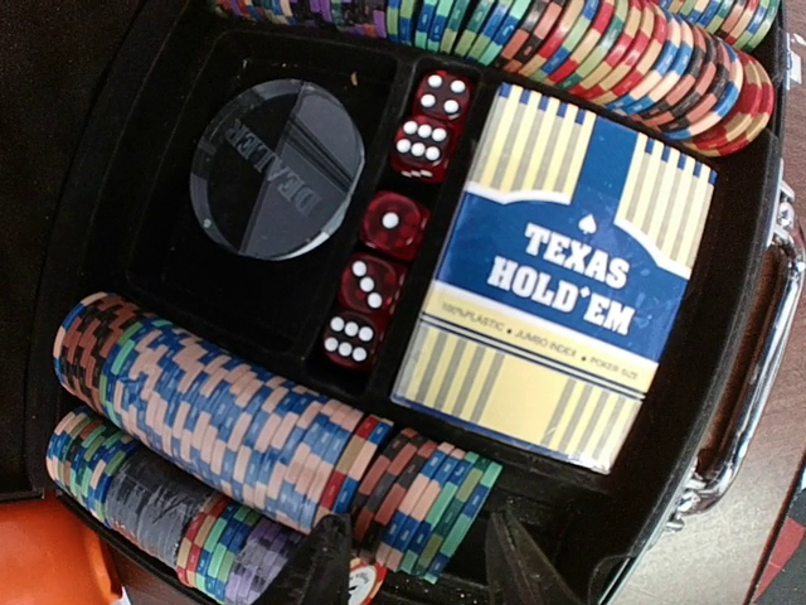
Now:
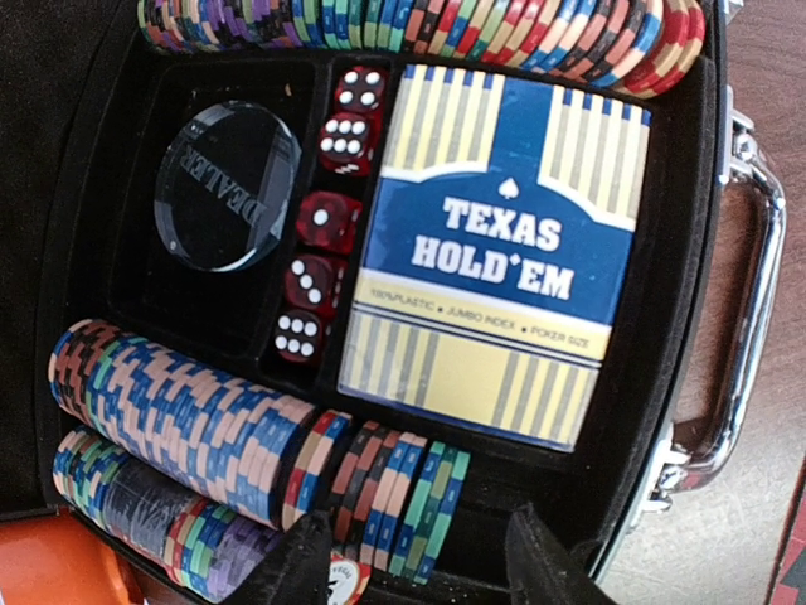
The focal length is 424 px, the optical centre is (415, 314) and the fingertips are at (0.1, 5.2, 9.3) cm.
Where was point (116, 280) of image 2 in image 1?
[138, 253]
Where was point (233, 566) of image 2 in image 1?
[259, 572]
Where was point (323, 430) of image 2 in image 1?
[366, 435]
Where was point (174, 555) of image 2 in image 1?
[190, 557]
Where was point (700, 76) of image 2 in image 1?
[765, 149]
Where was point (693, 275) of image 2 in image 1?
[739, 327]
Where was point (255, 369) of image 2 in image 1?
[299, 369]
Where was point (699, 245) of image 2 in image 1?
[747, 301]
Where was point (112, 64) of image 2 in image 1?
[165, 16]
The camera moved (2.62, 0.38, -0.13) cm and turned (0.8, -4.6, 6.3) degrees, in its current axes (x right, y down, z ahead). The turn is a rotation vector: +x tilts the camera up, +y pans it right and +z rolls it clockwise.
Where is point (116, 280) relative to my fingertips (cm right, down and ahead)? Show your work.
Same point in image 1: (138, 253)
Lens distortion: too large to triangulate
Depth by eye ≈ 13.3 cm
Right of the camera ≈ -11.3 cm
Down from the camera ≈ -1.3 cm
Offset = (right, down, depth) - fingertips = (-11.3, -1.3, 13.3) - (0.1, 5.2, 9.3) = (-11.4, -6.5, 4.0) cm
Would the fingertips close on that exact spot? no
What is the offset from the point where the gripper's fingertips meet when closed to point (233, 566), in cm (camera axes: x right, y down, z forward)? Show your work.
Same point in image 1: (259, 572)
Lens distortion: too large to triangulate
Depth by eye ≈ 10.4 cm
Right of the camera ≈ -5.5 cm
Down from the camera ≈ 7.5 cm
Offset = (right, down, depth) - fingertips = (-5.5, 7.5, 10.4) - (0.1, 5.2, 9.3) = (-5.6, 2.3, 1.1) cm
Would the fingertips close on that exact spot? no
